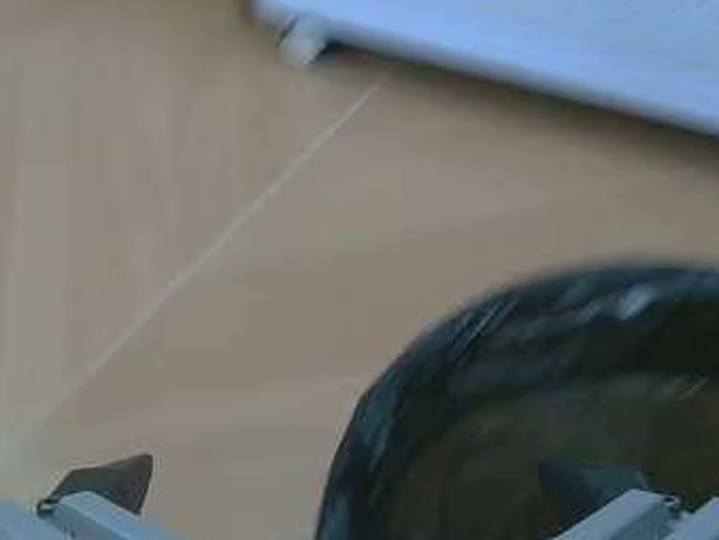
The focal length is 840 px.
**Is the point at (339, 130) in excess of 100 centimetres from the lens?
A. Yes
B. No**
B

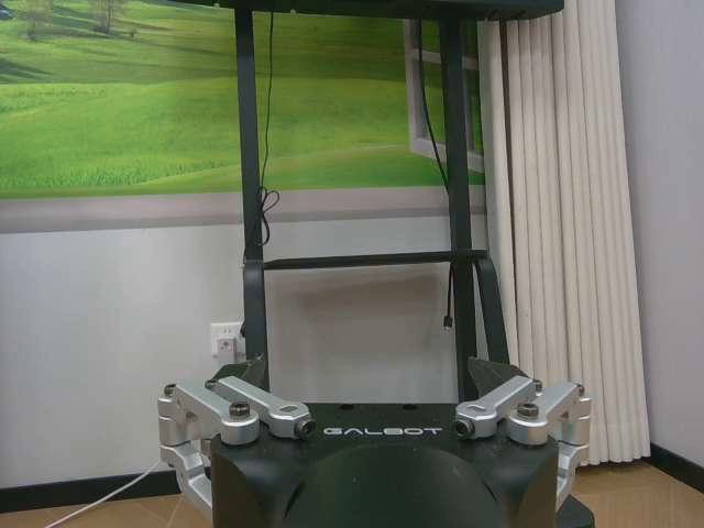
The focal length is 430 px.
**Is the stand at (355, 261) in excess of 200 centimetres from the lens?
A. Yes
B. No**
B

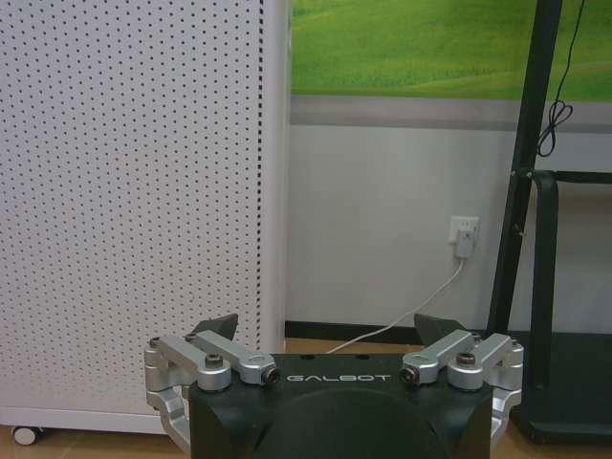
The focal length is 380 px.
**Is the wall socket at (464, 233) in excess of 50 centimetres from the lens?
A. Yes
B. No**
A

